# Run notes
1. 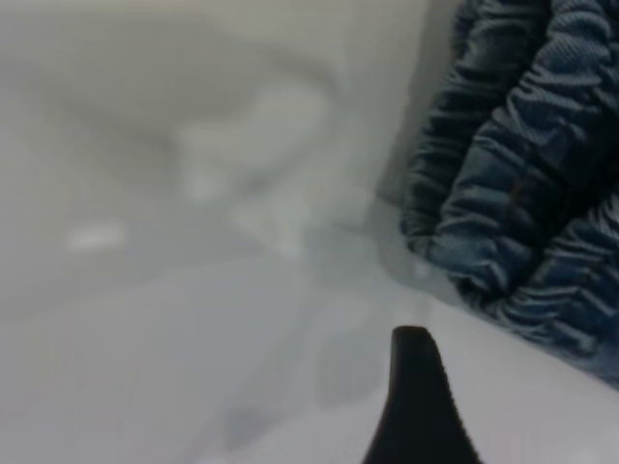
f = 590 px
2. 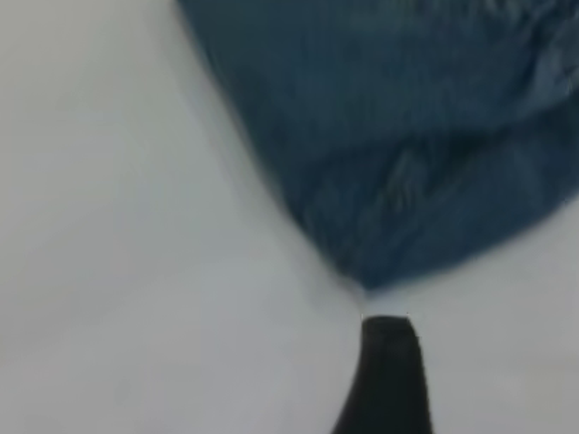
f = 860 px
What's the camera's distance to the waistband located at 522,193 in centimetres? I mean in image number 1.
about 15.8 cm

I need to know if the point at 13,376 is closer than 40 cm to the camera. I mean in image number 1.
yes

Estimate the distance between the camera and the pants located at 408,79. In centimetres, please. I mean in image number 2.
about 52.5 cm

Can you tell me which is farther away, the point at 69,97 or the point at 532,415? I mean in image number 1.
the point at 532,415

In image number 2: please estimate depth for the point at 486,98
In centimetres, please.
about 51.8 cm

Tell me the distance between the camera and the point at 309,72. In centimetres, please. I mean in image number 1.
about 17.1 cm

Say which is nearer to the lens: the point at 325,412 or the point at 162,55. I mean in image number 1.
the point at 162,55

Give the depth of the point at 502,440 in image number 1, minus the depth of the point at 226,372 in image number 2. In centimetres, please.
-26.5 cm

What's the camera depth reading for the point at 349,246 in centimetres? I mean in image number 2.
about 50.1 cm

